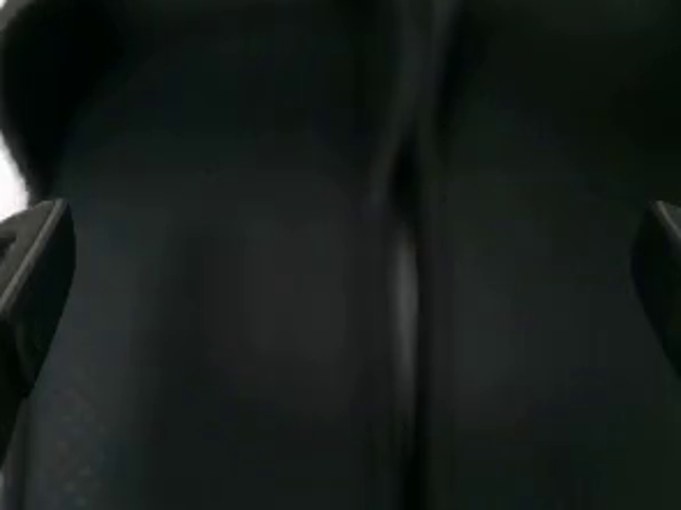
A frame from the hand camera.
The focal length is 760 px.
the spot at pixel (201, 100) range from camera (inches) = 7.9
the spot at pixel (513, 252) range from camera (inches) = 7.0
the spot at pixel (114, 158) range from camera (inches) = 7.7
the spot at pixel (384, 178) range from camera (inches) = 7.3
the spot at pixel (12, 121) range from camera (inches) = 7.4
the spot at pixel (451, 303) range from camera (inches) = 6.8
